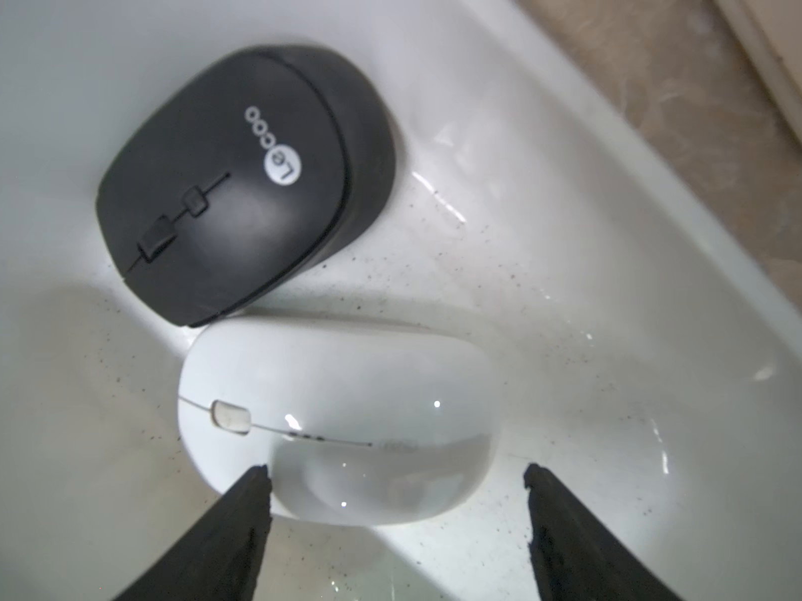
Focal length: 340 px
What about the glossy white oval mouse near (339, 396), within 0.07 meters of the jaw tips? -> yes
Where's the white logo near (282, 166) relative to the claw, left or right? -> left
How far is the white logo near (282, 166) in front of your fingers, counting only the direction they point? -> 1.4 inches
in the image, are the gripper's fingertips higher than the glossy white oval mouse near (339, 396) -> no
